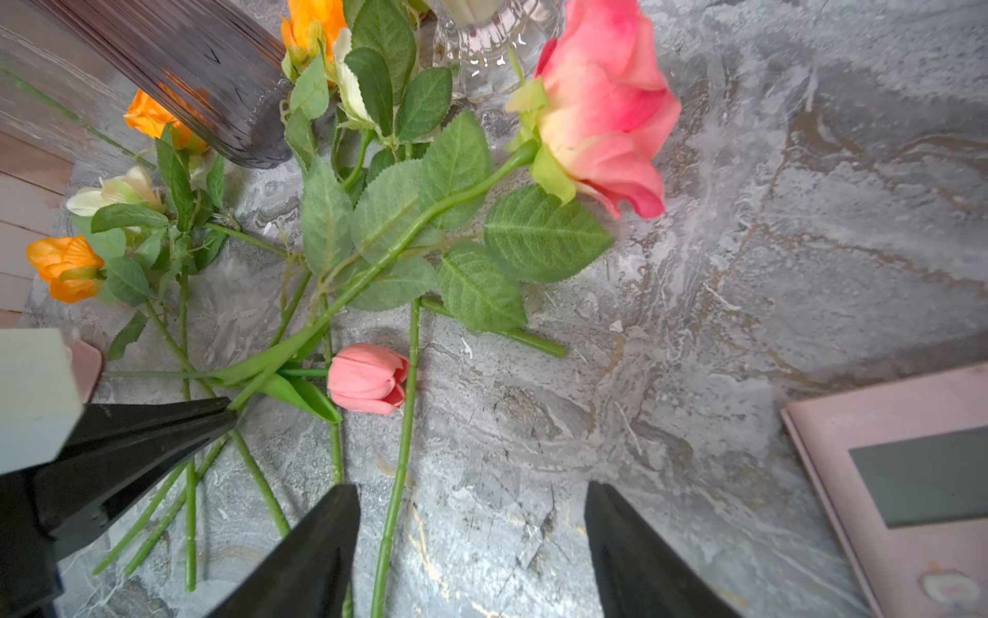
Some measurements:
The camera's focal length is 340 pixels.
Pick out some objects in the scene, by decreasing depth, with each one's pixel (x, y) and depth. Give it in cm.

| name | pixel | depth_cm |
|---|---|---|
| white flower | [136, 187] | 36.5 |
| orange rose | [145, 115] | 33.9 |
| clear glass | [215, 69] | 24.7 |
| white flower | [352, 103] | 23.2 |
| clear glass | [475, 38] | 21.8 |
| pink tulip | [362, 377] | 18.8 |

